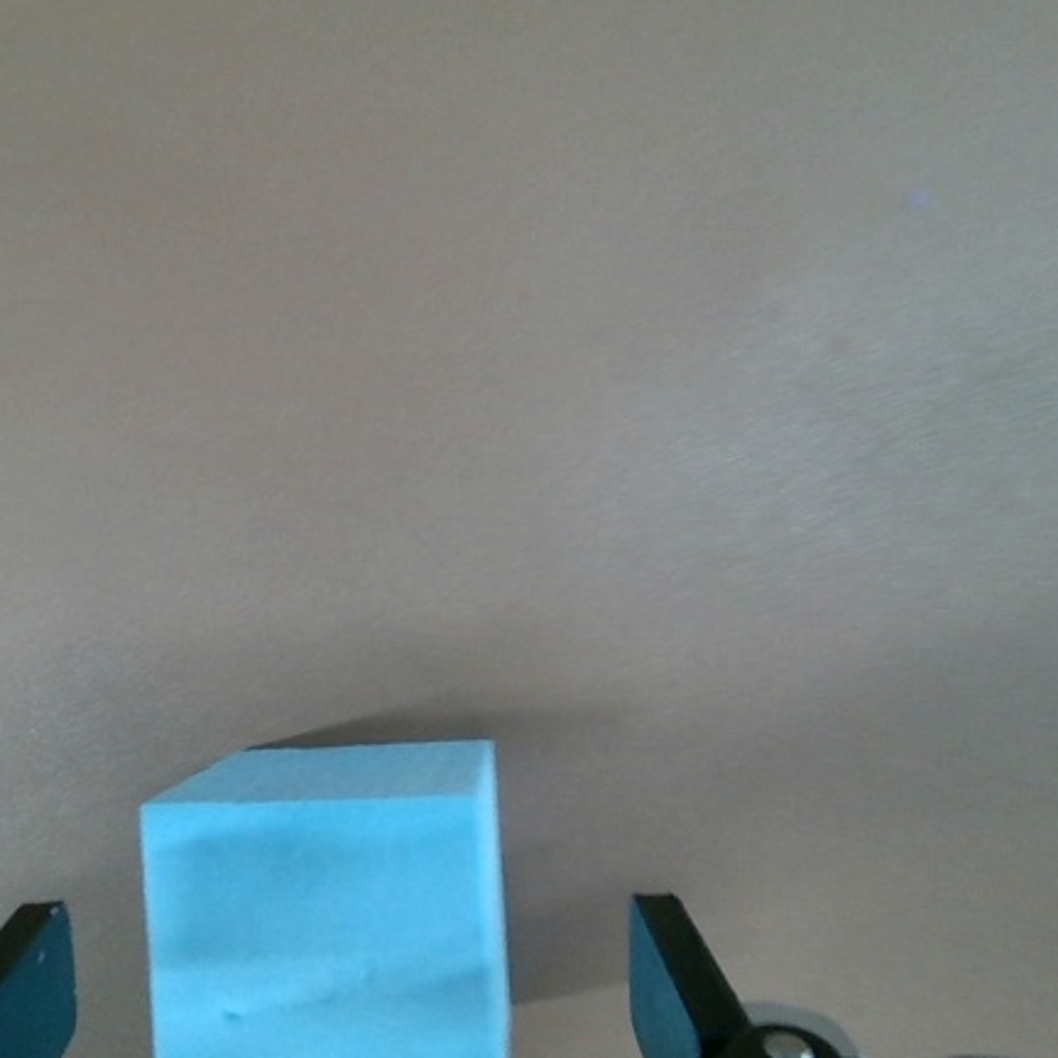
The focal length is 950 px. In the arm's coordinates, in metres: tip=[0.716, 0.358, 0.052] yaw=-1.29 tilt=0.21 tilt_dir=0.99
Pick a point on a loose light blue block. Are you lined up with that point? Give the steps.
Loose light blue block: pixel (329, 946)
Spot straight below the gripper: (352, 914)
Error right in the picture ≈ -0.002 m
Error up in the picture ≈ -0.003 m
Picture right, in the arm's axes = (cos(yaw), sin(yaw)) = (cos(-1.29), sin(-1.29)) = (0.277, -0.961)
Picture up, in the arm's axes = (-sin(yaw), cos(yaw)) = (0.961, 0.277)
Move = error right × picture right + error up × picture up = -0.002 × (0.277, -0.961) + (-0.003) × (0.961, 0.277) = (-0.003, 0.001) m
Goal = tip + move = (0.716, 0.358) + (-0.003, 0.001) = (0.713, 0.359) m
Distance to move = √((-0.003)² + 0.001²) = 0.003 m
Lined up (within 0.02 m)? 0.003 < 0.02, so yes
